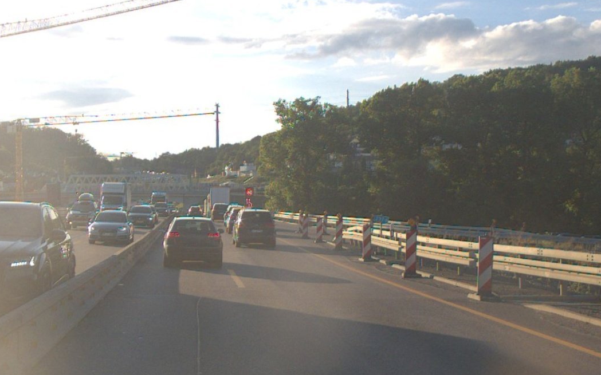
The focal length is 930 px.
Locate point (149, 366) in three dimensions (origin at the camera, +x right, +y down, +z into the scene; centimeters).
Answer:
(-159, 181, 962)

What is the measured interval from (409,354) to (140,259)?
62.5 feet

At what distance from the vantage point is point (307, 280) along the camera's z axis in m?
22.3

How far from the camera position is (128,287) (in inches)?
769

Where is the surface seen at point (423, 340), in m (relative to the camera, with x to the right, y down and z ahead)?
(1.57, 1.88, 12.05)

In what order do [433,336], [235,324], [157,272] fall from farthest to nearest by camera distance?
[157,272] > [235,324] > [433,336]

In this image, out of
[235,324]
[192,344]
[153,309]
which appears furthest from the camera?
[153,309]

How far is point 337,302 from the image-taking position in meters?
17.1

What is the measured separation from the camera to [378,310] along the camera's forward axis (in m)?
15.7

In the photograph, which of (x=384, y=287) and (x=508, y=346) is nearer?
(x=508, y=346)

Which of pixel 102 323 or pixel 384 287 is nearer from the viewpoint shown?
pixel 102 323

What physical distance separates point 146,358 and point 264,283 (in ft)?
36.9

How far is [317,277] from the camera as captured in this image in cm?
2345

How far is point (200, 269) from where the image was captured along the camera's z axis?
25.7 meters

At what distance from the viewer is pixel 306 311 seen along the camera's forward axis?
602 inches

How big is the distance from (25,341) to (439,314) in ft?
26.5

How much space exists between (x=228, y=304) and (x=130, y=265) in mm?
8321

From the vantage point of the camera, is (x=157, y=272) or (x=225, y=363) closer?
(x=225, y=363)

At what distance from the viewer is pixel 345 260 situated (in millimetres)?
31984

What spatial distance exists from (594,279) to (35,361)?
11975 millimetres

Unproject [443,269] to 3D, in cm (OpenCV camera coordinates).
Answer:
(407, 227, 2693)

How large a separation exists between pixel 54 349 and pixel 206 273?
14.2 m

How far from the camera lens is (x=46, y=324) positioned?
10.2 m
